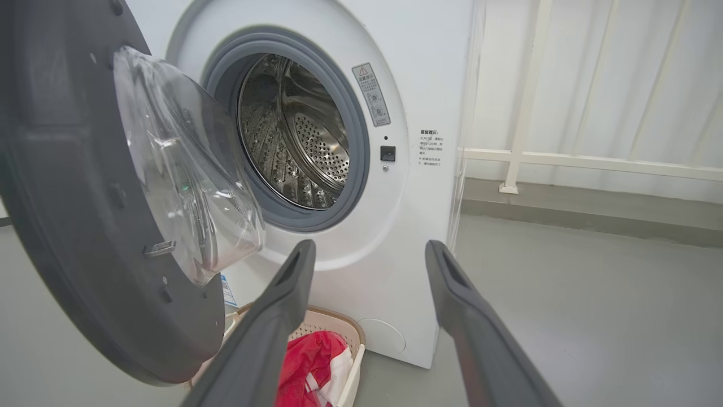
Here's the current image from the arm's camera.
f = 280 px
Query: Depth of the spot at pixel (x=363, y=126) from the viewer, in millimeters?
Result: 401mm from the camera.
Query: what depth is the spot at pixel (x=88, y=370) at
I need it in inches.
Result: The camera is 24.3in from the spot at pixel (x=88, y=370).
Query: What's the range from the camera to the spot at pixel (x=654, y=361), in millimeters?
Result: Estimated at 546mm.
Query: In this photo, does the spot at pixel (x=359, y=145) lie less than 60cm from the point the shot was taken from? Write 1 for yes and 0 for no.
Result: 1
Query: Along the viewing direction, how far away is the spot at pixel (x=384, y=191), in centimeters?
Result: The depth is 43.2cm.
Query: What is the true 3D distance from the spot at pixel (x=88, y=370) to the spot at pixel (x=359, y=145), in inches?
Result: About 32.2in.
